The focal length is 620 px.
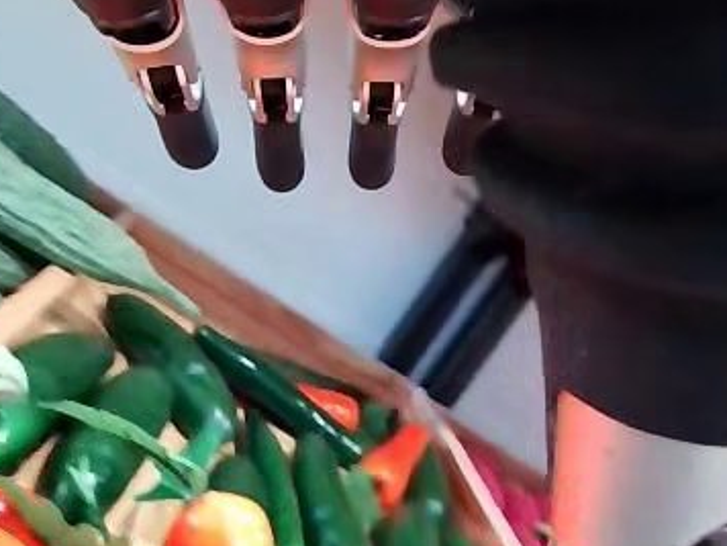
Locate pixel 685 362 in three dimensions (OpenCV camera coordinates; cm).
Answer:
(3.6, 1.0, 7.0)

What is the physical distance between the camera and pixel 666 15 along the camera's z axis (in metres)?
0.05

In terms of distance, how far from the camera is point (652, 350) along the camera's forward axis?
0.07 meters

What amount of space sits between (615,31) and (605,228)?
19 millimetres

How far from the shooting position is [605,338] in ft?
0.25

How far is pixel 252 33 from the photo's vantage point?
0.14 metres

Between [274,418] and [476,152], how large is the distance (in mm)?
427

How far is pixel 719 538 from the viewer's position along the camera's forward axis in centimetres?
9.3

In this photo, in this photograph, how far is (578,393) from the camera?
0.09 m

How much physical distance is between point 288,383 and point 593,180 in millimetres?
459

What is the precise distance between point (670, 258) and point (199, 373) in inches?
15.71

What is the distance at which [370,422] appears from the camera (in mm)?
545

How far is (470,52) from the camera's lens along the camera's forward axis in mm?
66

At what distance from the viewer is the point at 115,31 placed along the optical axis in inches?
5.71

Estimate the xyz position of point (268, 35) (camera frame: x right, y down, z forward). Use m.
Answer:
(-0.022, -0.054, 0.147)

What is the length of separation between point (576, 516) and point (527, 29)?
8.0 cm

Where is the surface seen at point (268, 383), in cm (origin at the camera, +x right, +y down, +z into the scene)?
(-7.6, 8.9, 48.5)

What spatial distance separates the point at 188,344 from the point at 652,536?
387 mm
